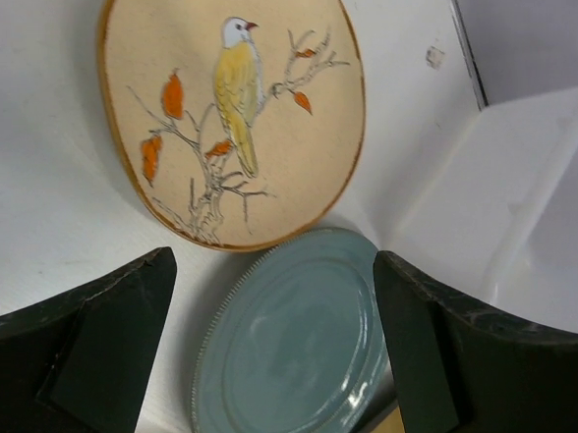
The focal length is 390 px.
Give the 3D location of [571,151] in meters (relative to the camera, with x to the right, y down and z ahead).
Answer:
(0.258, -0.059, 0.350)

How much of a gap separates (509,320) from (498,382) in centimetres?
2.4

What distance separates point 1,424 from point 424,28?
0.430 meters

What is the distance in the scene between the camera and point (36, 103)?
197 mm

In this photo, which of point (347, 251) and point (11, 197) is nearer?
point (11, 197)

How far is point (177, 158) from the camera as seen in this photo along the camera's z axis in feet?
0.782

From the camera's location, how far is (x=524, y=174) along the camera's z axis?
0.355 meters

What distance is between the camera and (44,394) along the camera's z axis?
0.073 m

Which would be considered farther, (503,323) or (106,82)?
(106,82)

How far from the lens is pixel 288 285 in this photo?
1.020 ft

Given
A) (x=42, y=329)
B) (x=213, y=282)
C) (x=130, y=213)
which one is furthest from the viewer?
(x=213, y=282)

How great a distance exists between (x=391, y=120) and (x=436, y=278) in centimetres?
15.4

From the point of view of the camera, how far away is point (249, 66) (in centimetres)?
25.9

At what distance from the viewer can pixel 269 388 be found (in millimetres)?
326

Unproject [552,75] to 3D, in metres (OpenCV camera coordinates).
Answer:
(0.288, -0.154, 0.417)

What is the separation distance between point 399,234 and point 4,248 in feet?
1.085

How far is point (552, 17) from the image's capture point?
0.389 m

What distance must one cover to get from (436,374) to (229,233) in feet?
0.619

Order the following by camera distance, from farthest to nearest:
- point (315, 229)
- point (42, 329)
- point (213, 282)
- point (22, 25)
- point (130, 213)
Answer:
point (315, 229) > point (213, 282) > point (130, 213) > point (22, 25) > point (42, 329)

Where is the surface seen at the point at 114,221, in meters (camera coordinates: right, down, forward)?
(-0.105, 0.003, 0.230)

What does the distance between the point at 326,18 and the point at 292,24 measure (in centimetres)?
2.8

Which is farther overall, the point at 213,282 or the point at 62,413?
the point at 213,282

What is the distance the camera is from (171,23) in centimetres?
22.5
